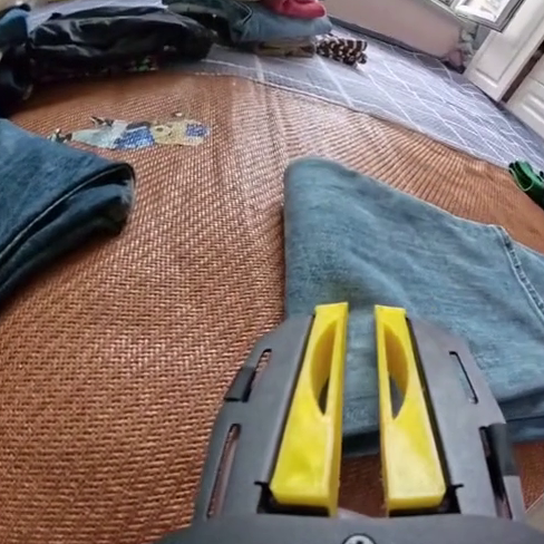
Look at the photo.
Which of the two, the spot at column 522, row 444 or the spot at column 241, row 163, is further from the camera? the spot at column 241, row 163
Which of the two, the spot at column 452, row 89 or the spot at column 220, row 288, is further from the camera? the spot at column 452, row 89
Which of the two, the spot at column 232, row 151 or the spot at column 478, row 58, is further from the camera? the spot at column 478, row 58
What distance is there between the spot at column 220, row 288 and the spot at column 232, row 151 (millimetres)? about 236 mm
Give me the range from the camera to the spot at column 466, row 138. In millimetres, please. about 976 mm
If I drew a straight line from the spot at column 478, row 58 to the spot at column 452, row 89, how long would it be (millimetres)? about 859 mm
